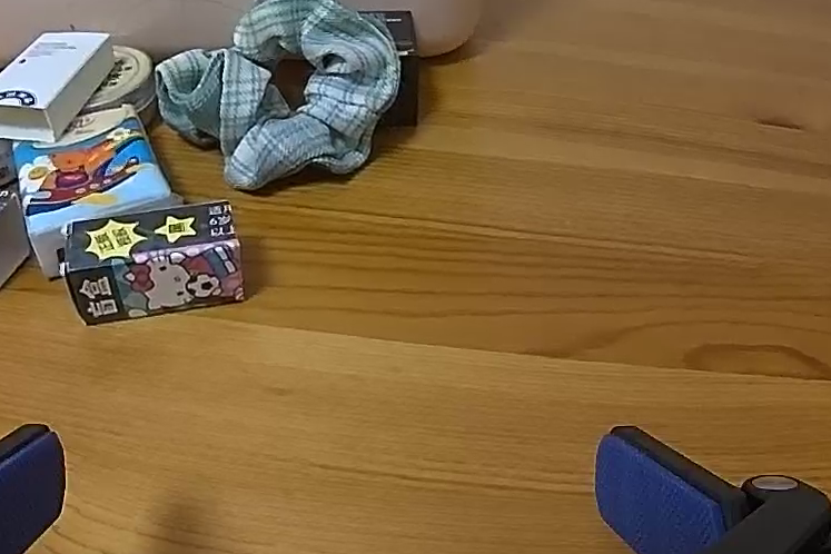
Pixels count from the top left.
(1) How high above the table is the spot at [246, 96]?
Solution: About 32 millimetres.
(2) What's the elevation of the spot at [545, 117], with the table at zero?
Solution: About 0 millimetres.
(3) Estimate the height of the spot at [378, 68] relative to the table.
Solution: About 33 millimetres.
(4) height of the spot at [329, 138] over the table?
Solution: About 16 millimetres.
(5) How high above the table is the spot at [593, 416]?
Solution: About 0 millimetres.
